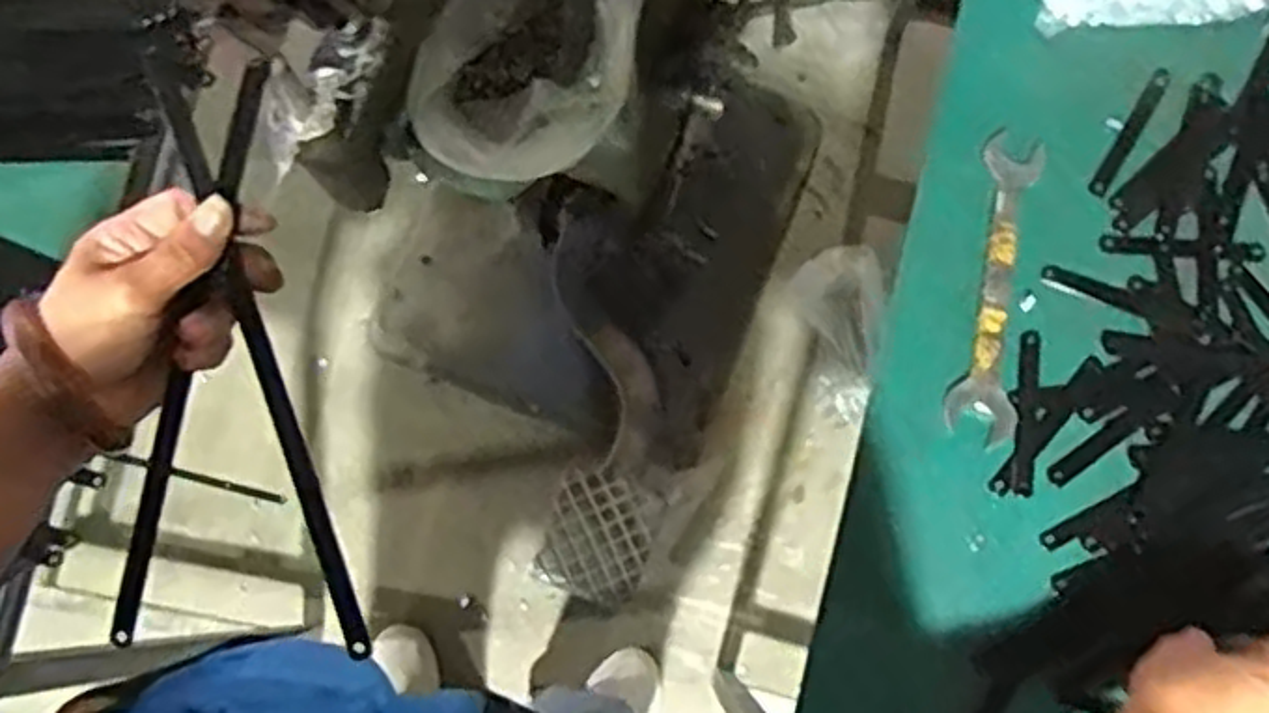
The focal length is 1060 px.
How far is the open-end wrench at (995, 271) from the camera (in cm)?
65.4
